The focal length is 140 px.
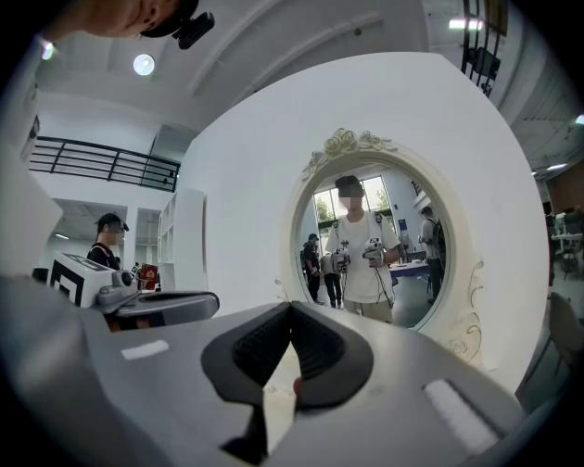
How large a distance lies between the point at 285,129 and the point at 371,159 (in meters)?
0.433

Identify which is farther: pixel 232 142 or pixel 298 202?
pixel 232 142

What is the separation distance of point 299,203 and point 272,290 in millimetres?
347

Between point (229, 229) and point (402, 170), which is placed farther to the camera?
point (229, 229)

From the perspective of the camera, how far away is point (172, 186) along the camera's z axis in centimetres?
270.2

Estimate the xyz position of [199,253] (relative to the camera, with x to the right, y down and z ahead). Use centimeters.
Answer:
(-81.8, 17.9, 110.0)

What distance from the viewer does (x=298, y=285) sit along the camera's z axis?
1.509ft

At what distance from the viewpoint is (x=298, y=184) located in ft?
1.521

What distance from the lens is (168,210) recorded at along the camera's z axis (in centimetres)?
126.7

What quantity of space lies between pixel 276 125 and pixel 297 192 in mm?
456

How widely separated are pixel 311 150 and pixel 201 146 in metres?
1.933

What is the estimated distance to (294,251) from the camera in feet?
1.554

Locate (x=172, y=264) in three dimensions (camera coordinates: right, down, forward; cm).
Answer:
(-104.1, 27.5, 98.6)

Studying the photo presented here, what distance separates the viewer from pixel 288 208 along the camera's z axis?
1.584 feet

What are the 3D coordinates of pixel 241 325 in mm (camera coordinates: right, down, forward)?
(-28, 51, 67)

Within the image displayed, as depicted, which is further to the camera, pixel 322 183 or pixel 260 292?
pixel 260 292

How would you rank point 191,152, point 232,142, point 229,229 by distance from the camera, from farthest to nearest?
1. point 191,152
2. point 232,142
3. point 229,229

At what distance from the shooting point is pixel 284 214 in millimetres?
493

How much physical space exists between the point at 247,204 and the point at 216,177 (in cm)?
56.7

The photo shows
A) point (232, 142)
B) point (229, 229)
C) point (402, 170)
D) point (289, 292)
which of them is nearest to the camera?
point (402, 170)

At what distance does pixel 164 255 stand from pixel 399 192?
1959 millimetres

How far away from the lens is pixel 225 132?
1.054 m

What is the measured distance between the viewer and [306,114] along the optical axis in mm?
509
